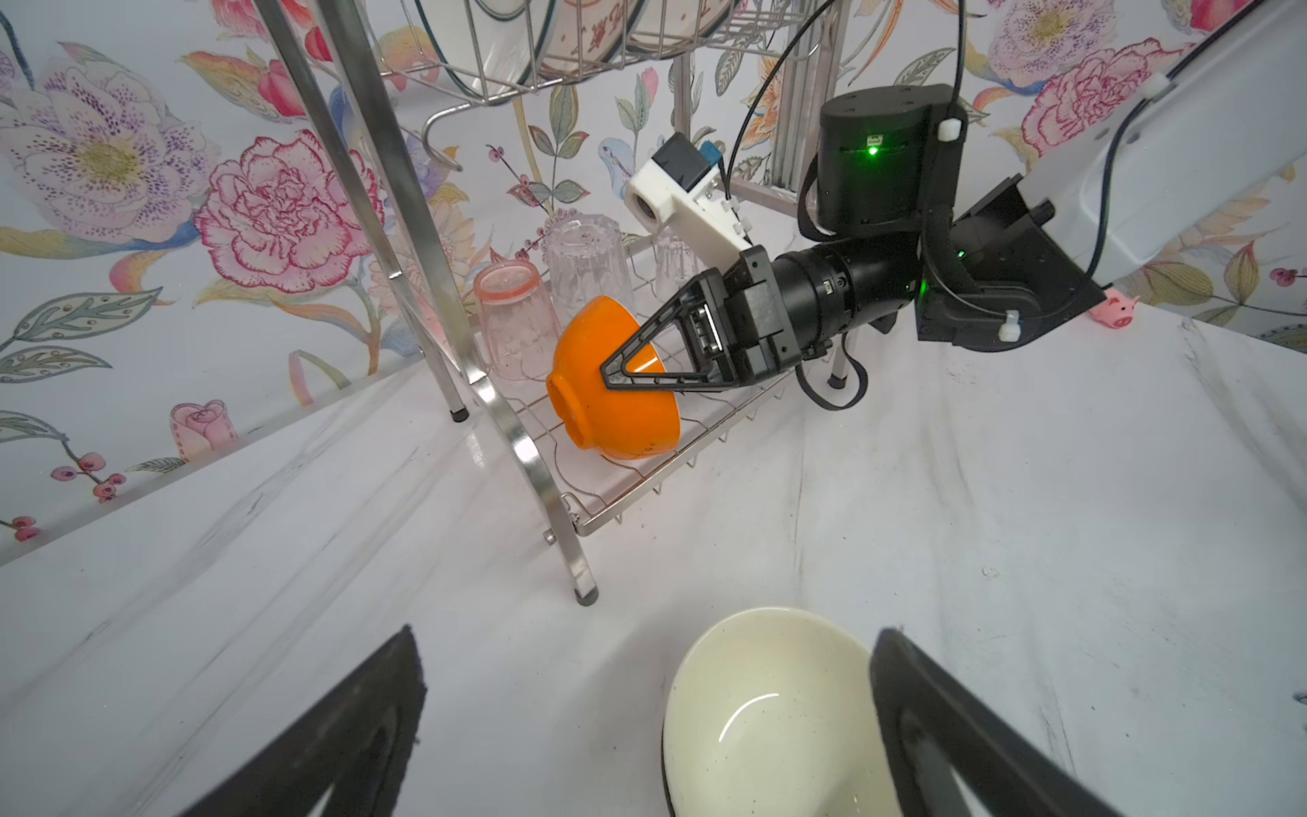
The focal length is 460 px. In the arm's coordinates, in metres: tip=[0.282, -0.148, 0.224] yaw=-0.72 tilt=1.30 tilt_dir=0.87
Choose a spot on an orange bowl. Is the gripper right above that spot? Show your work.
Orange bowl: at (601, 424)
Going straight down, the gripper lands at: (664, 796)
Gap right in the image ≈ -0.032 m
Gap up in the image ≈ 0.166 m
Image right, in the arm's axes = (cos(yaw), sin(yaw)) = (cos(-0.72), sin(-0.72)) = (0.752, -0.659)
Image up, in the arm's axes = (-sin(yaw), cos(yaw)) = (0.659, 0.752)
Move = gap right × image right + gap up × image up = -0.032 × (0.752, -0.659) + 0.166 × (0.659, 0.752) = (0.085, 0.146) m
Goal = tip + move = (0.282, -0.148) + (0.085, 0.146) = (0.367, -0.002) m
Distance to move = √(0.085² + 0.146²) = 0.169 m
Lined up (within 0.02 m)? 0.169 ≥ 0.02, so no
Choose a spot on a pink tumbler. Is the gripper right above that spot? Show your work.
Pink tumbler: at (506, 318)
Going straight down, the gripper lands at: (664, 796)
Gap right in the image ≈ -0.118 m
Gap up in the image ≈ 0.283 m
Image right, in the arm's axes = (cos(yaw), sin(yaw)) = (cos(-0.72), sin(-0.72)) = (0.752, -0.659)
Image up, in the arm's axes = (-sin(yaw), cos(yaw)) = (0.659, 0.752)
Move = gap right × image right + gap up × image up = -0.118 × (0.752, -0.659) + 0.283 × (0.659, 0.752) = (0.098, 0.291) m
Goal = tip + move = (0.282, -0.148) + (0.098, 0.291) = (0.380, 0.143) m
Distance to move = √(0.098² + 0.291²) = 0.307 m
Lined up (within 0.02 m)? 0.307 ≥ 0.02, so no
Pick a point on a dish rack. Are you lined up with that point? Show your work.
Dish rack: at (400, 212)
Going straight down, the gripper lands at: (664, 796)
Gap right in the image ≈ -0.101 m
Gap up in the image ≈ 0.159 m
Image right, in the arm's axes = (cos(yaw), sin(yaw)) = (cos(-0.72), sin(-0.72)) = (0.752, -0.659)
Image up, in the arm's axes = (-sin(yaw), cos(yaw)) = (0.659, 0.752)
Move = gap right × image right + gap up × image up = -0.101 × (0.752, -0.659) + 0.159 × (0.659, 0.752) = (0.029, 0.186) m
Goal = tip + move = (0.282, -0.148) + (0.029, 0.186) = (0.311, 0.038) m
Distance to move = √(0.029² + 0.186²) = 0.188 m
Lined up (within 0.02 m)? 0.188 ≥ 0.02, so no
